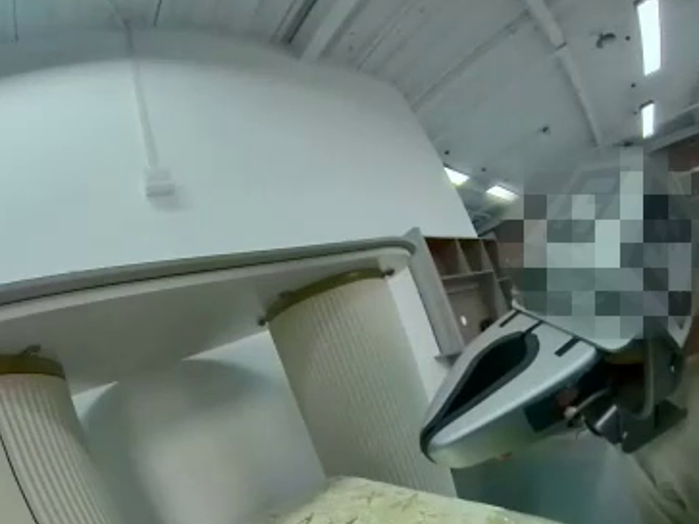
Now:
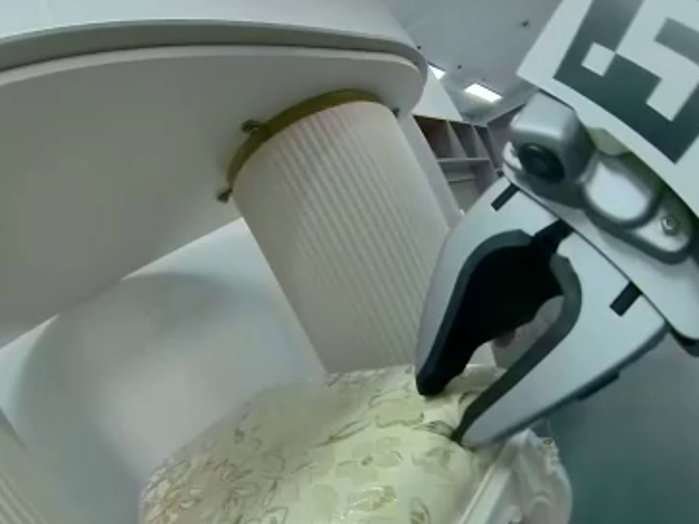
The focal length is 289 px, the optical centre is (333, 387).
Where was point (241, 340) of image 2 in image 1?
[259, 419]
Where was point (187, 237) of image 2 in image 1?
[231, 338]
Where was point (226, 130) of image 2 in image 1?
[269, 295]
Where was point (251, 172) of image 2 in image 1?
[282, 321]
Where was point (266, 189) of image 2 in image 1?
[292, 334]
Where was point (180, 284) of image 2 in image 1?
[219, 370]
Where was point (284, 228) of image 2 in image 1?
[299, 361]
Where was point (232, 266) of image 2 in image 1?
[260, 361]
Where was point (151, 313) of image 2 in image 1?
[194, 389]
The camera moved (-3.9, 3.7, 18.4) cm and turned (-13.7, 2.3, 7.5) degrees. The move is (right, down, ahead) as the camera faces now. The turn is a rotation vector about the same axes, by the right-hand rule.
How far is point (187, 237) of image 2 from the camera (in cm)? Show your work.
In image 1: (231, 338)
Lens distortion: too large to triangulate
Depth ~ 51.9 cm
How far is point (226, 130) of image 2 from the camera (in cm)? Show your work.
In image 1: (269, 295)
Lens distortion: too large to triangulate
Depth ~ 25.6 cm
